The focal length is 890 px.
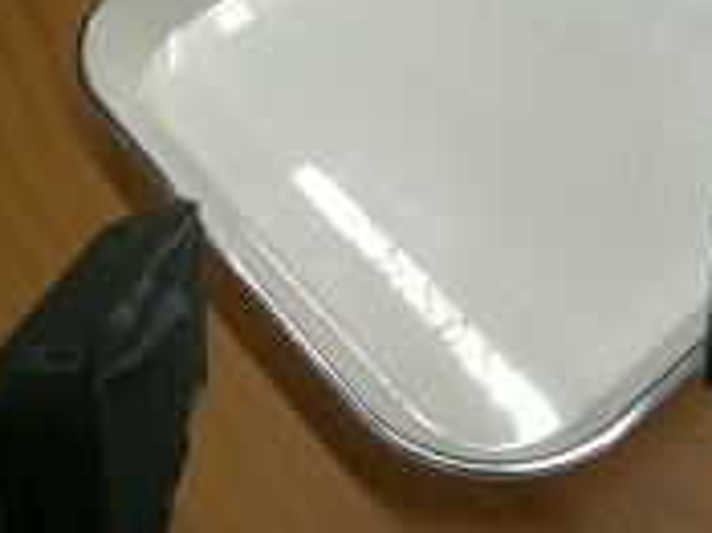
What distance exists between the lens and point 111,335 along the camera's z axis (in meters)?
0.073

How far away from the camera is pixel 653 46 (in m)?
0.197

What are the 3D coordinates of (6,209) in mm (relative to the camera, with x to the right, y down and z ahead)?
(-79, -13, 202)

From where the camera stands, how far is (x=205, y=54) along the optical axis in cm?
21.2

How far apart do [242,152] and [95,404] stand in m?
0.135

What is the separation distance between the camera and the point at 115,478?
0.235ft

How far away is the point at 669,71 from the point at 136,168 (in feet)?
0.401

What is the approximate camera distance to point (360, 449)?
0.164 metres

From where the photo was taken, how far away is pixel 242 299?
0.182 metres

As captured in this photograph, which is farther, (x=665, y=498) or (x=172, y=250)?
(x=665, y=498)

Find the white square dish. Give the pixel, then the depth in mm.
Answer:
[543,111], 193 mm

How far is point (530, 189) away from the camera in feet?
0.604

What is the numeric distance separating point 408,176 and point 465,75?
30mm

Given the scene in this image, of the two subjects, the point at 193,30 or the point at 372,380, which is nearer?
the point at 372,380

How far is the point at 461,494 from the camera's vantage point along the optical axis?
0.516 feet

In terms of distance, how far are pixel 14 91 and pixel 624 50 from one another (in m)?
0.148

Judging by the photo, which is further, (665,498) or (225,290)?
(225,290)

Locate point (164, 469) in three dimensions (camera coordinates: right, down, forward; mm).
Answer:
(-17, 19, 83)
